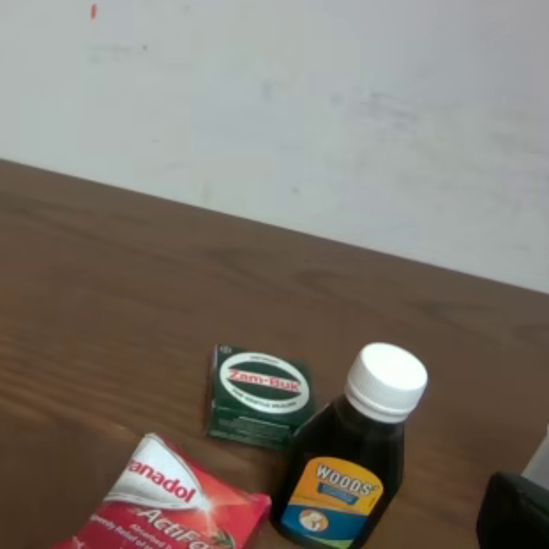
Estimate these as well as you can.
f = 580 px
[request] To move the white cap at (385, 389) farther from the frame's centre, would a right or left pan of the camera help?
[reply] left
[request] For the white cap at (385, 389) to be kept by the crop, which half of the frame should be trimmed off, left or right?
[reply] left
